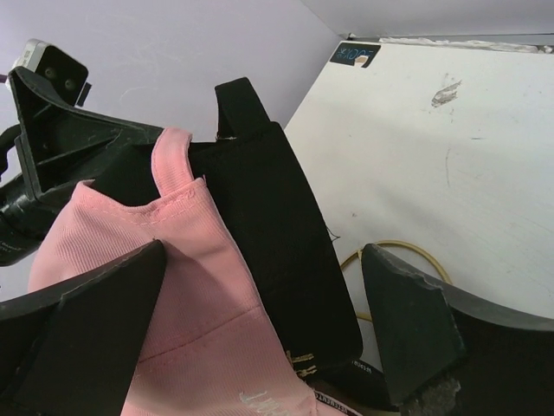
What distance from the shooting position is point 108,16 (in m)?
0.464

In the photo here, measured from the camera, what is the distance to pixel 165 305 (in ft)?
0.485

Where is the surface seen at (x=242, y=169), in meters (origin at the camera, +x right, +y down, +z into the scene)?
(-0.015, -0.019, 0.149)

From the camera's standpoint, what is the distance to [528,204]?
0.241 m

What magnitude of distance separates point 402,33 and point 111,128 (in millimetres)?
409

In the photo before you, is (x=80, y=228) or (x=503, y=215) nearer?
(x=80, y=228)

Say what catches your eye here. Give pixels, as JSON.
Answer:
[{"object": "black cap", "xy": [268, 225]}]

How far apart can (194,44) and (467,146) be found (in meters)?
0.418

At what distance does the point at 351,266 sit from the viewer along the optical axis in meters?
0.348

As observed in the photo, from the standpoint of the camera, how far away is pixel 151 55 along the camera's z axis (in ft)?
1.652

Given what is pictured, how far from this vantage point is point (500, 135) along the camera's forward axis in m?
0.276

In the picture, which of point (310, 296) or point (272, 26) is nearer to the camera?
point (310, 296)

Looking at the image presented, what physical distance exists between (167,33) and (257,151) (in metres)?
0.451

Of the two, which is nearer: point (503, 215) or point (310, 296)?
point (310, 296)

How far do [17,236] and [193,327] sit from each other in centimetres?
20.0

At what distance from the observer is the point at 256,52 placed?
553mm

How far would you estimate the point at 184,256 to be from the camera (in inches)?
6.01

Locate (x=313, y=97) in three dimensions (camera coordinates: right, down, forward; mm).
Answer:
(59, -186, 546)
